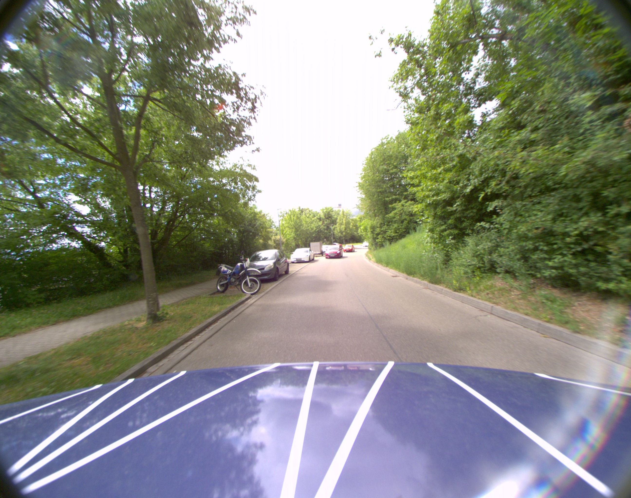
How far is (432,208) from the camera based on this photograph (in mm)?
8514

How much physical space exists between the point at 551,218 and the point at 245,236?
16191mm

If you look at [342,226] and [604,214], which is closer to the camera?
[604,214]

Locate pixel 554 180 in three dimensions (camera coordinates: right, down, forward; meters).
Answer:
(4.10, -1.23, 3.81)

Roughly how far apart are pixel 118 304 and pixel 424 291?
10.1 m

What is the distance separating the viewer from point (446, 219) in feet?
27.1

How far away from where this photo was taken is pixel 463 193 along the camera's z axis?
685 centimetres

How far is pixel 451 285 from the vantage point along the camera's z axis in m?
6.38

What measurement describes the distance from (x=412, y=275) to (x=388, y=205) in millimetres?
16855

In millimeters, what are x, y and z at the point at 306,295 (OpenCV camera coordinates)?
(-364, 1551, 7737)

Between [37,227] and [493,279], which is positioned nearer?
[493,279]

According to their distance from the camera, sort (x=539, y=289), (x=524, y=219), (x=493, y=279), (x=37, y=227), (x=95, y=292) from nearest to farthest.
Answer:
(x=524, y=219), (x=539, y=289), (x=493, y=279), (x=37, y=227), (x=95, y=292)

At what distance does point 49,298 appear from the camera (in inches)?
327

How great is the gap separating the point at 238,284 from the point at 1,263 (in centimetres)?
886

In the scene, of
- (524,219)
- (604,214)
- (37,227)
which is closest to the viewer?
(604,214)

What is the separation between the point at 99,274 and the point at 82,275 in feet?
1.63

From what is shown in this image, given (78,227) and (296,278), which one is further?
(296,278)

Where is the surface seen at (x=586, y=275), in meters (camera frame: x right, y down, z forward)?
(4.37, 0.39, 3.59)

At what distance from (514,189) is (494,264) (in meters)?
1.62

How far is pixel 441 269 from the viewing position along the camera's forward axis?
770 cm

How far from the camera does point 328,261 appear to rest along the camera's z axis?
75.8ft

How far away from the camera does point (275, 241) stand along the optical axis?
1062 inches

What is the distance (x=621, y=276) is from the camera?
111 inches
